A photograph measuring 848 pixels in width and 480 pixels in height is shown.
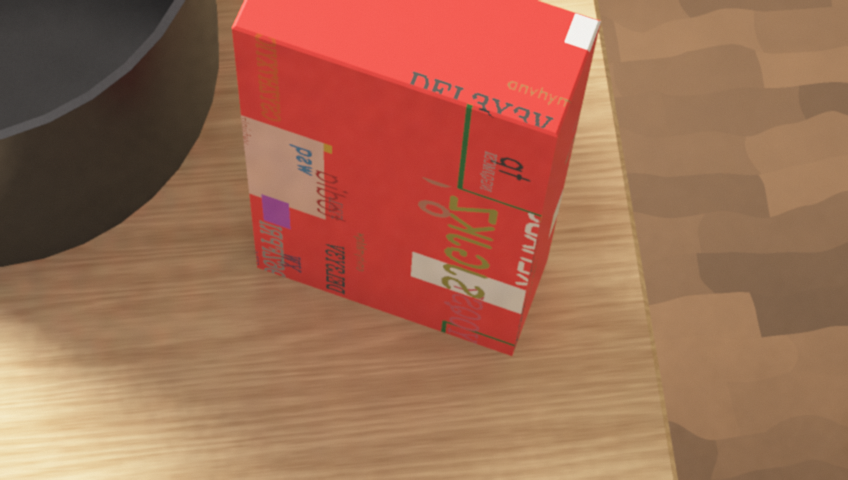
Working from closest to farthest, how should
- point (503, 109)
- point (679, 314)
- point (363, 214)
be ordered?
point (503, 109)
point (363, 214)
point (679, 314)

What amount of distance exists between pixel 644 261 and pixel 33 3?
3.223 feet

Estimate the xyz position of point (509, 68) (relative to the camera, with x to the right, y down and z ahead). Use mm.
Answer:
(23, -46, 539)

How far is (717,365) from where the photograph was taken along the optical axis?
1.614 meters

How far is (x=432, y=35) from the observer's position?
54.2 cm

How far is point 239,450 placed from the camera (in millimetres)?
664

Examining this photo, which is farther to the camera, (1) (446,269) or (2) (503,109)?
(1) (446,269)

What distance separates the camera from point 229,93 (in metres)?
0.718

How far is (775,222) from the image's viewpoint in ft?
5.469

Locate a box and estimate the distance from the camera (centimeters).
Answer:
(412,150), 56.8 centimeters

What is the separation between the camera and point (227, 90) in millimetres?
718

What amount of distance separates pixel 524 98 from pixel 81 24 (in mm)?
243

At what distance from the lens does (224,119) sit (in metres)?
0.714

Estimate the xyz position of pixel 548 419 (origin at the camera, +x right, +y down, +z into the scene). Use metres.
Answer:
(0.041, 0.060, 0.672)

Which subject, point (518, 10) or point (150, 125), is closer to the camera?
point (518, 10)

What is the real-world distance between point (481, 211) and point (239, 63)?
0.277ft

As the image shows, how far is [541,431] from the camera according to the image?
0.670m

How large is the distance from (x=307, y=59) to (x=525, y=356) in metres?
0.177
